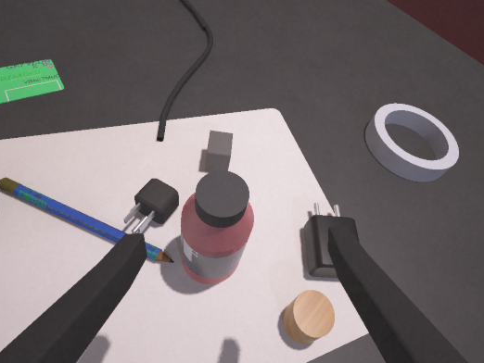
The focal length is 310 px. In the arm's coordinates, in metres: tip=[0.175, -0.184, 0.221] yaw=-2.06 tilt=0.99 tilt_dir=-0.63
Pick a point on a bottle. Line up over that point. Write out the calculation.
Bottle: at (215, 227)
Where the gripper would land if lowered vertically: (213, 312)
Gap right in the picture ≈ -0.007 m
Gap up in the picture ≈ 0.027 m
Picture right, in the arm's axes = (cos(yaw), sin(yaw)) = (cos(-2.06), sin(-2.06)) = (-0.470, -0.883)
Picture up, in the arm's axes = (-sin(yaw), cos(yaw)) = (0.883, -0.470)
Move = gap right × picture right + gap up × picture up = -0.007 × (-0.470, -0.883) + 0.027 × (0.883, -0.470) = (0.027, -0.007) m
Goal = tip + move = (0.175, -0.184) + (0.027, -0.007) = (0.202, -0.191) m
Length of the move = √(0.027² + (-0.007)²) = 0.028 m
Lined up already (within 0.02 m)? 0.028 ≥ 0.02, so no
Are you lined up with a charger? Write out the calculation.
Charger: at (154, 204)
Where the gripper would land if lowered vertically: (213, 312)
Gap right in the picture ≈ -0.051 m
Gap up in the picture ≈ 0.068 m
Picture right, in the arm's axes = (cos(yaw), sin(yaw)) = (cos(-2.06), sin(-2.06)) = (-0.470, -0.883)
Picture up, in the arm's axes = (-sin(yaw), cos(yaw)) = (0.883, -0.470)
Move = gap right × picture right + gap up × picture up = -0.051 × (-0.470, -0.883) + 0.068 × (0.883, -0.470) = (0.084, 0.013) m
Goal = tip + move = (0.175, -0.184) + (0.084, 0.013) = (0.259, -0.171) m
Length of the move = √(0.084² + 0.013²) = 0.085 m
Lined up (within 0.02 m)? 0.085 ≥ 0.02, so no
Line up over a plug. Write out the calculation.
Plug: at (320, 241)
Where the gripper would land if lowered vertically: (213, 312)
Gap right in the picture ≈ 0.077 m
Gap up in the picture ≈ 0.045 m
Picture right, in the arm's axes = (cos(yaw), sin(yaw)) = (cos(-2.06), sin(-2.06)) = (-0.470, -0.883)
Picture up, in the arm's axes = (-sin(yaw), cos(yaw)) = (0.883, -0.470)
Move = gap right × picture right + gap up × picture up = 0.077 × (-0.470, -0.883) + 0.045 × (0.883, -0.470) = (0.004, -0.089) m
Goal = tip + move = (0.175, -0.184) + (0.004, -0.089) = (0.179, -0.273) m
Length of the move = √(0.004² + (-0.089)²) = 0.089 m
Lined up already (within 0.02 m)? 0.089 ≥ 0.02, so no
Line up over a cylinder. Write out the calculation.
Cylinder: at (309, 317)
Where the gripper would land if lowered vertically: (213, 312)
Gap right in the picture ≈ 0.060 m
Gap up in the picture ≈ -0.008 m
Picture right, in the arm's axes = (cos(yaw), sin(yaw)) = (cos(-2.06), sin(-2.06)) = (-0.470, -0.883)
Picture up, in the arm's axes = (-sin(yaw), cos(yaw)) = (0.883, -0.470)
Move = gap right × picture right + gap up × picture up = 0.060 × (-0.470, -0.883) + (-0.008) × (0.883, -0.470) = (-0.035, -0.049) m
Goal = tip + move = (0.175, -0.184) + (-0.035, -0.049) = (0.140, -0.233) m
Length of the move = √((-0.035)² + (-0.049)²) = 0.060 m
Lined up already (within 0.02 m)? 0.060 ≥ 0.02, so no
